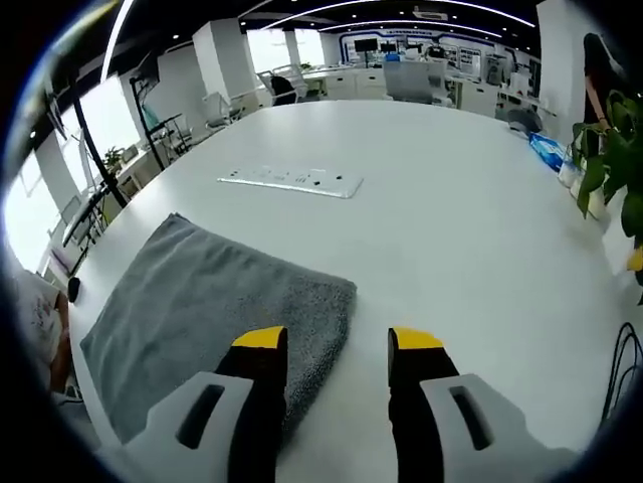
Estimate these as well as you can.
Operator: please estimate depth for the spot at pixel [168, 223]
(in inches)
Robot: About 11.3 inches from the camera.
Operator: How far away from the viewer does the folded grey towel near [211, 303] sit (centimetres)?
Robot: Looks like 18.7 centimetres.
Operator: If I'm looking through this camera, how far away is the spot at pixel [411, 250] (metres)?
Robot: Somewhere near 0.201 metres.
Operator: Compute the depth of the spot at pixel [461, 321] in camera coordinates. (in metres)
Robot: Somewhere near 0.142 metres.
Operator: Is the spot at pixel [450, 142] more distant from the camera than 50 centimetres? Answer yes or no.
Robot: No.
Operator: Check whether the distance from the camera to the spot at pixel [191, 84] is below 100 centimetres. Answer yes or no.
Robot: No.
